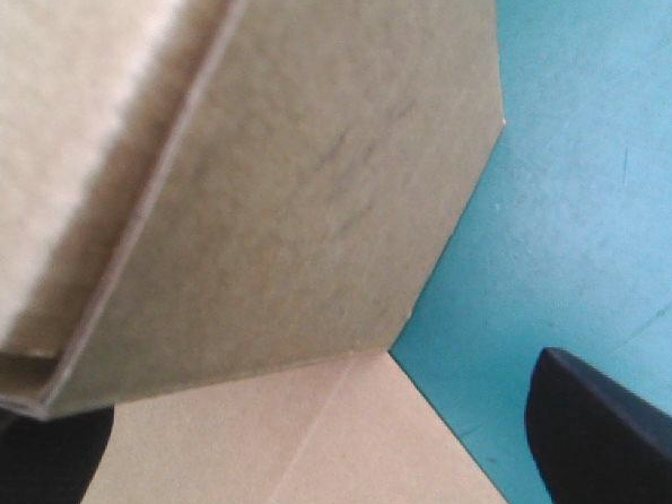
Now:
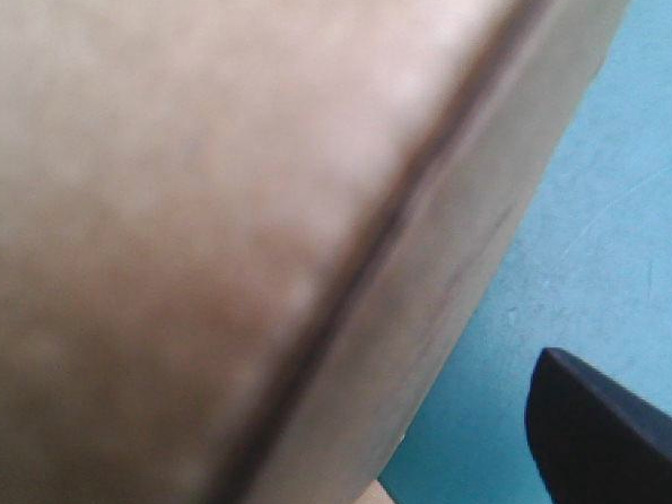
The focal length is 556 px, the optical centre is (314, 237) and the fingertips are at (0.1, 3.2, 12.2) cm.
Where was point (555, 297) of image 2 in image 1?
[536, 188]
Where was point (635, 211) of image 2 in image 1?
[613, 104]
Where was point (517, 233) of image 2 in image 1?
[505, 130]
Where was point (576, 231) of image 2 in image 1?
[558, 125]
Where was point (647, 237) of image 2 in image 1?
[624, 127]
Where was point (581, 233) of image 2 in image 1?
[563, 127]
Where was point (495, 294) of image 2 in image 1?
[483, 187]
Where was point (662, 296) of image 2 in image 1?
[636, 182]
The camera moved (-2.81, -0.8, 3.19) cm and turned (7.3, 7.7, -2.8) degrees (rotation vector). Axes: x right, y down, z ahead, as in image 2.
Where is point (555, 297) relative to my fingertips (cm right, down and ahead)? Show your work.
Match in image 1: (536, 188)
Lens distortion: small
With the camera's turn undone = (536, 188) rotated by (-7.3, -7.7, 2.8) degrees = (453, 268)
Shift in x = 453 - 555 = -102 px
Pixels from centre = 453 - 314 = 139 px
Depth = (focal length × move right - pixels from centre × move ahead) / shift = (556 × (-2.81) - 139 × 3.19) / (-102) = (-1562.36 - 443.41) / (-102) = -2005.77 / (-102) = 19.7 cm
Right of the camera = (x - centre x) × depth / focal length = (555 - 314) × 19.7 / 556 = 8.5 cm
Down from the camera = (y - centre y) × depth / focal length = (297 - 237) × 19.7 / 556 = 2.1 cm
Offset = (right, down, depth) - fingertips = (8.5, 2.1, 19.7) - (0.1, 3.2, 12.2) = (8.4, -1.1, 7.5) cm
Between the fingers? no
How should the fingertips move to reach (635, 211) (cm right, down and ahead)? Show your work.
Match in image 1: (613, 104)
Lens distortion: small
With the camera's turn undone = (613, 104) rotated by (-7.3, -7.7, 2.8) degrees = (522, 194)
Shift in x = 522 - 635 = -113 px
Pixels from centre = 522 - 314 = 208 px
Depth = (focal length × move right - pixels from centre × move ahead) / shift = (556 × (-2.81) - 208 × 3.19) / (-113) = (-1562.36 - 663.52) / (-113) = -2225.88 / (-113) = 19.7 cm
Right of the camera = (x - centre x) × depth / focal length = (635 - 314) × 19.7 / 556 = 11.4 cm
Down from the camera = (y - centre y) × depth / focal length = (211 - 237) × 19.7 / 556 = -0.9 cm
Offset = (right, down, depth) - fingertips = (11.4, -0.9, 19.7) - (0.1, 3.2, 12.2) = (11.3, -4.1, 7.5) cm
Between the fingers? no
